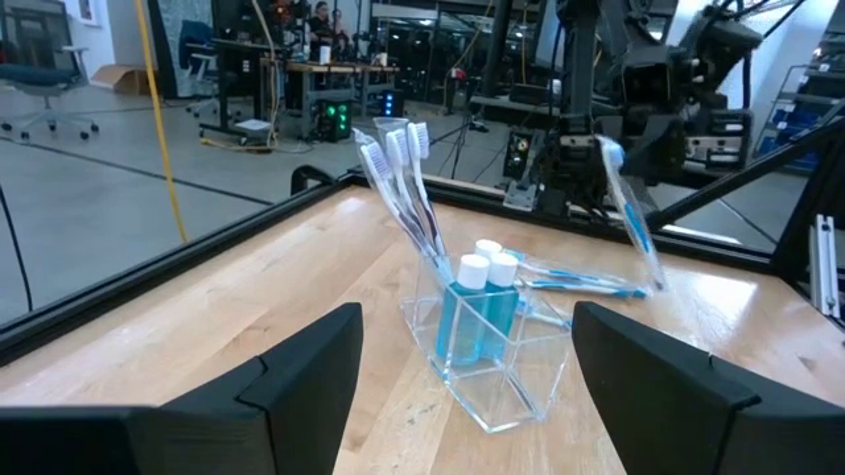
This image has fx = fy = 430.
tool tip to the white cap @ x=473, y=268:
22.8 cm
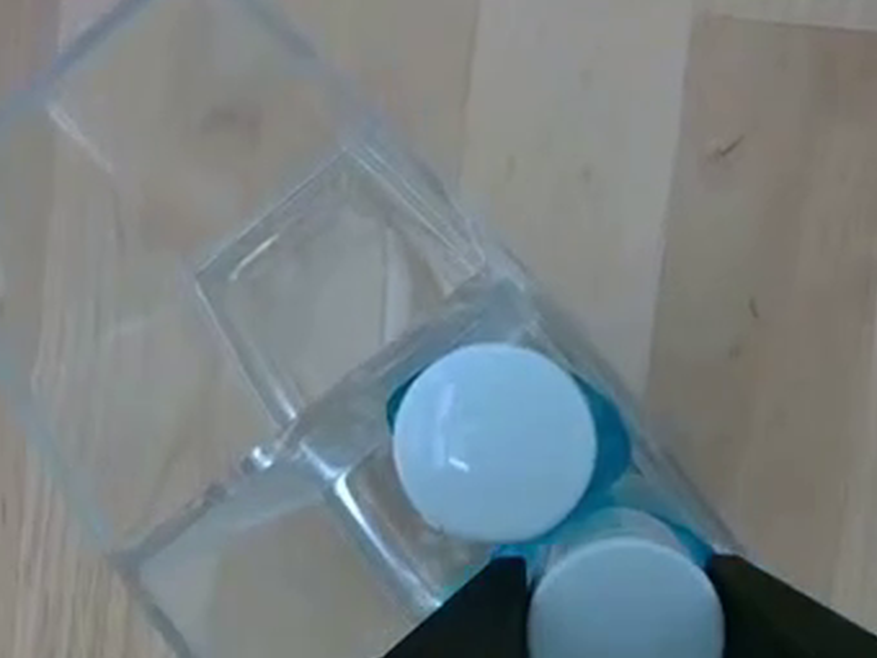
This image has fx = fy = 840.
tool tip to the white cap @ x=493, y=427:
2.8 cm
